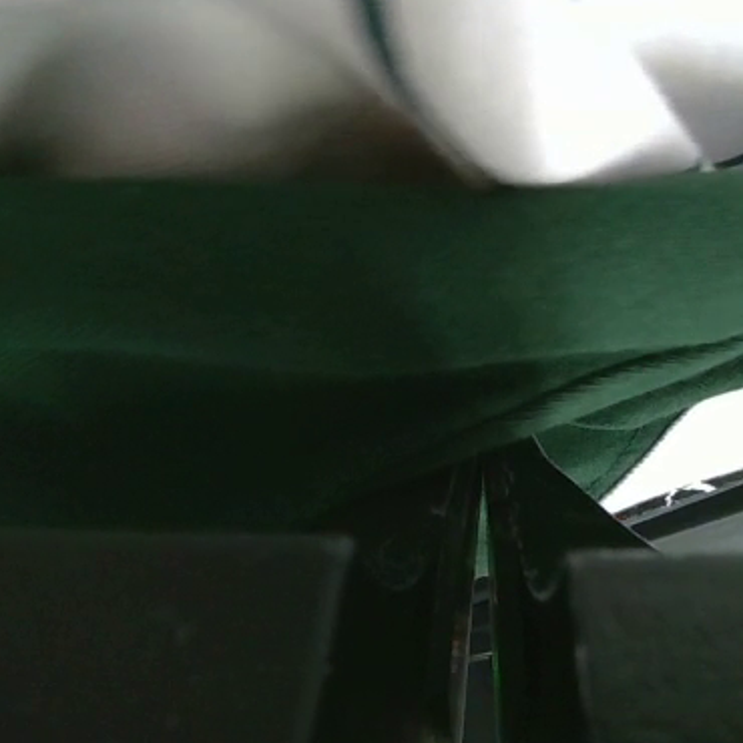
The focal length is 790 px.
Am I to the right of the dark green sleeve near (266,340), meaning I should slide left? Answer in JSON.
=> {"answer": true}
